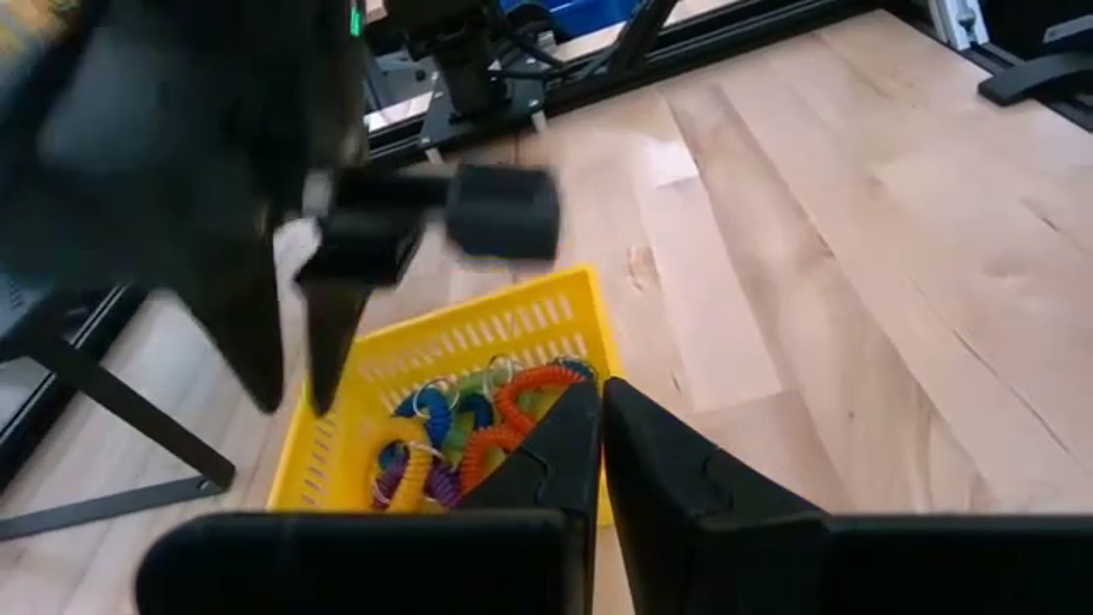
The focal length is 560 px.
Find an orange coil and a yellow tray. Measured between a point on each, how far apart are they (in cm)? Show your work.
Orange coil: pixel (490, 438), depth ≈ 25.6 cm
Yellow tray: pixel (537, 323), depth ≈ 27.7 cm
Offset in the image plane ≈ 5.6 cm
Depth offset = 27.7 - 25.6 = 2.1 cm
Total distance = √(offset in the image plane² + depth offset²) = √(5.6² + 2.1²) = 6.0 cm
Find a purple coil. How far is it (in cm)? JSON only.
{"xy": [441, 486], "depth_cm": 25.0}
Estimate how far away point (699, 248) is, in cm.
33.2
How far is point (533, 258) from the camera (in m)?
0.158
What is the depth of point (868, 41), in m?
0.436
